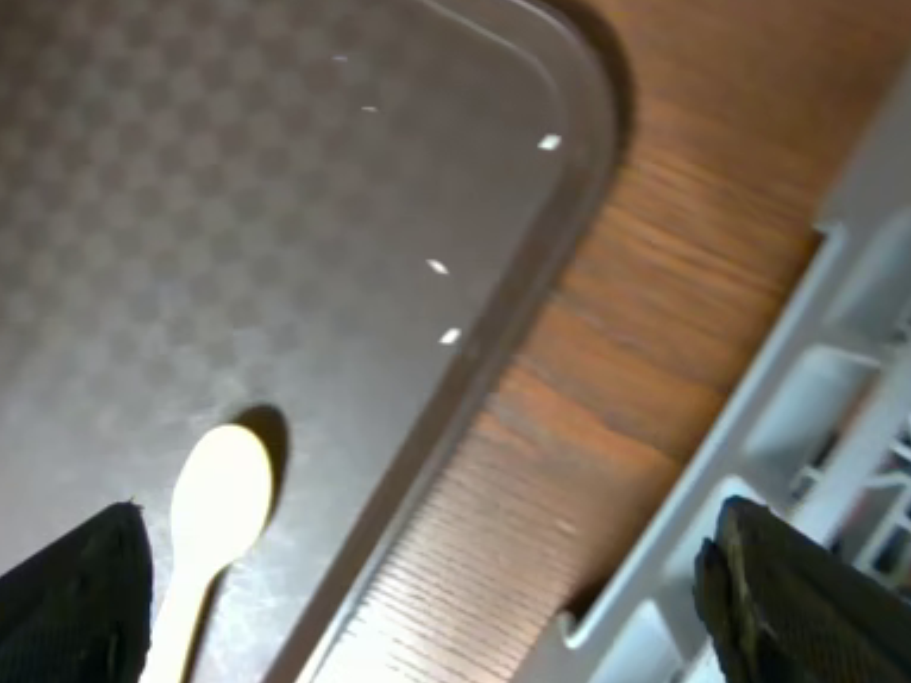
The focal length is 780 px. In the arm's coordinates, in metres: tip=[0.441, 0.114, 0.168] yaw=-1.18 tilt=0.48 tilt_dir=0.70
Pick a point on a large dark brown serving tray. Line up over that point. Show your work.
Large dark brown serving tray: at (189, 155)
Spot straight below the gripper: (497, 397)
Offset right in the picture: about -0.114 m
Offset up in the picture: about 0.086 m
Picture right, in the arm's axes = (cos(yaw), sin(yaw)) = (cos(-1.18), sin(-1.18)) = (0.381, -0.925)
Picture up, in the arm's axes = (-sin(yaw), cos(yaw)) = (0.925, 0.381)
Move = offset right * picture right + offset up * picture up = -0.114 * (0.381, -0.925) + 0.086 * (0.925, 0.381) = (0.036, 0.138) m
Goal = tip + move = (0.441, 0.114) + (0.036, 0.138) = (0.477, 0.252) m
Distance to move = sqrt(0.036^2 + 0.138^2) = 0.143 m
Lined up before moving (within 0.02 m)? 0.143 >= 0.02, so no
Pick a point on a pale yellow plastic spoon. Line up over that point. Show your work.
Pale yellow plastic spoon: at (220, 503)
Spot straight below the gripper: (497, 397)
Offset right in the picture: about -0.098 m
Offset up in the picture: about -0.040 m
Picture right, in the arm's axes = (cos(yaw), sin(yaw)) = (cos(-1.18), sin(-1.18)) = (0.381, -0.925)
Picture up, in the arm's axes = (-sin(yaw), cos(yaw)) = (0.925, 0.381)
Move = offset right * picture right + offset up * picture up = -0.098 * (0.381, -0.925) + (-0.040) * (0.925, 0.381) = (-0.074, 0.075) m
Goal = tip + move = (0.441, 0.114) + (-0.074, 0.075) = (0.367, 0.189) m
Distance to move = sqrt((-0.074)^2 + 0.075^2) = 0.105 m
Lined up before moving (within 0.02 m)? 0.105 >= 0.02, so no
